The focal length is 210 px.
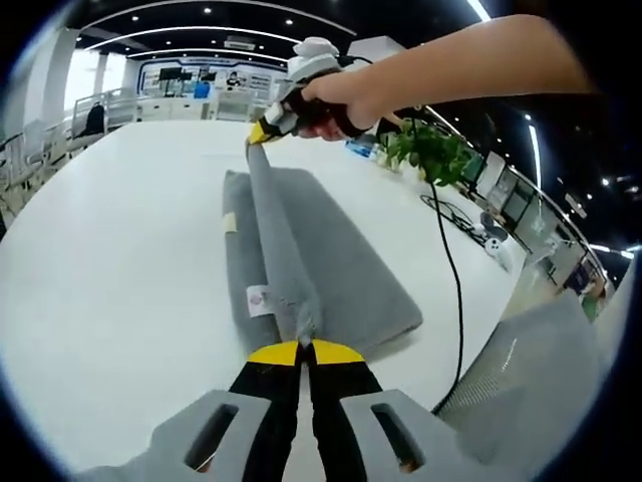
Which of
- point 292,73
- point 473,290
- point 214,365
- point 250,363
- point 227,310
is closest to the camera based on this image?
point 250,363

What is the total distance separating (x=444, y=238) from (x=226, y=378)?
524mm

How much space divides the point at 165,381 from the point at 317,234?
241mm

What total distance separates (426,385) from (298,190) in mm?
346

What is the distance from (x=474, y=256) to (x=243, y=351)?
574 mm

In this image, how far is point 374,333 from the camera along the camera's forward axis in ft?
0.561

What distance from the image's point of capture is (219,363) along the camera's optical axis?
129 millimetres

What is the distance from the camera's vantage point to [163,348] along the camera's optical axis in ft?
0.384

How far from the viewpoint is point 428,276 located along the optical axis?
0.998ft

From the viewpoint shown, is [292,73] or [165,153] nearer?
[292,73]

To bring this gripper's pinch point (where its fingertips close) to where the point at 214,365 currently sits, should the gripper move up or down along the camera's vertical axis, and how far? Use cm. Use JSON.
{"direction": "down", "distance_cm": 3.7}

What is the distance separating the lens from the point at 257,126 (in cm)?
29.7

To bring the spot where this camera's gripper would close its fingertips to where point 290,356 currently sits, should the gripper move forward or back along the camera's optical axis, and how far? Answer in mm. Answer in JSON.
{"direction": "back", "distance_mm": 37}

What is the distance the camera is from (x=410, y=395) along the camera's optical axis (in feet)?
0.470

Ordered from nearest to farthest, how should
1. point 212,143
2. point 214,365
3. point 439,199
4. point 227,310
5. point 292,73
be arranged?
point 214,365
point 227,310
point 292,73
point 212,143
point 439,199

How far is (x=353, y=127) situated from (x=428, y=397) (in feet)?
1.058

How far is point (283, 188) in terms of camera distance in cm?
36.0

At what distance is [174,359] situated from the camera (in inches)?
4.53

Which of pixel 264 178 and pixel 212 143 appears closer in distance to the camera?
pixel 264 178

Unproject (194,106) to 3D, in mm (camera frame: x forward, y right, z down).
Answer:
(1929, -1519, -1738)

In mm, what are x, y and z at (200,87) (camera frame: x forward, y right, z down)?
(2342, -1852, -2537)

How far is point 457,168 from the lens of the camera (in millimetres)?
618

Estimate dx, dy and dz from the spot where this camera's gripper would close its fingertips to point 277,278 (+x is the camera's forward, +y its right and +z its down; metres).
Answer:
(0.021, -0.024, -0.028)

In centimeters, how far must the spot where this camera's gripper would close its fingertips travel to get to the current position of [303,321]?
0.6

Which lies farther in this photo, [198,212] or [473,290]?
[473,290]

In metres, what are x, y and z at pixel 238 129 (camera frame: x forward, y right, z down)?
(0.749, -0.319, -0.483)

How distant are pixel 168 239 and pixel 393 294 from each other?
0.857 feet
